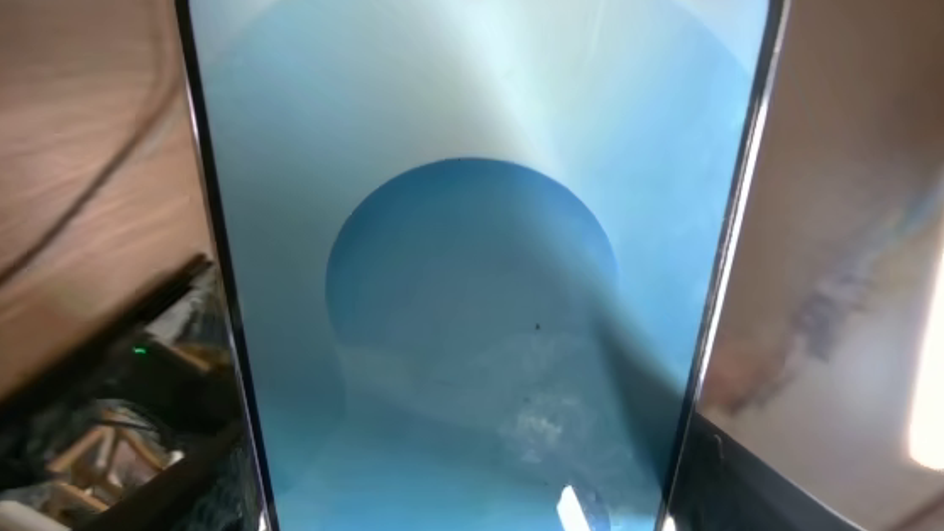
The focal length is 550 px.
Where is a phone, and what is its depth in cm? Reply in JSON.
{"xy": [481, 105], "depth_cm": 6.8}
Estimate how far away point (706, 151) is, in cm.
6.9
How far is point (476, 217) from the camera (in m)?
0.073
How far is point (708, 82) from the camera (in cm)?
6.6
